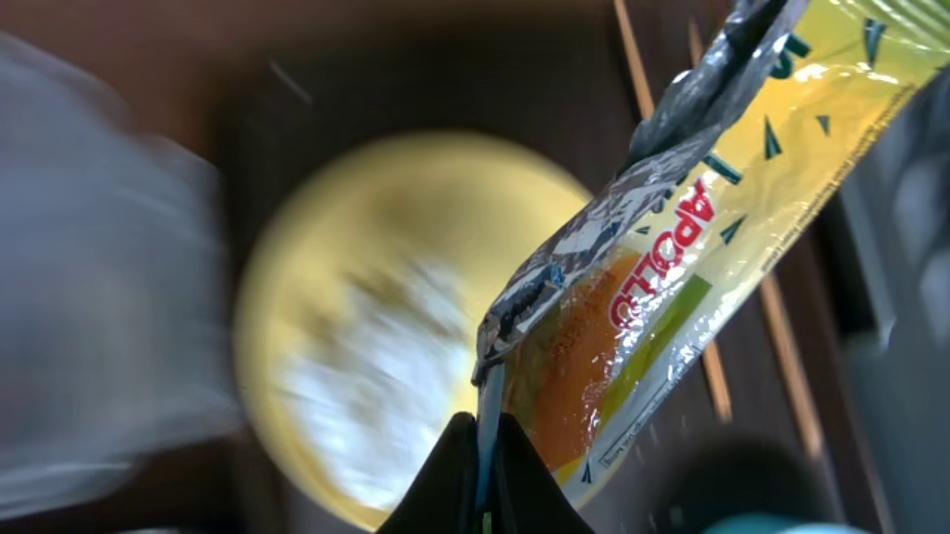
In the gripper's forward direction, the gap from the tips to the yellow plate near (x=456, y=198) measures 16.6 cm.
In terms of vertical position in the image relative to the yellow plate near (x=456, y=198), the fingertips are further down.
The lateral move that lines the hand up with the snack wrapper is 2.9 cm to the right.
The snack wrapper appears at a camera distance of 9.9 cm.
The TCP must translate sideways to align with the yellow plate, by 1.1 cm to the left.
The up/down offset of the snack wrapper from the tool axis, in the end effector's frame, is 2.2 cm up.
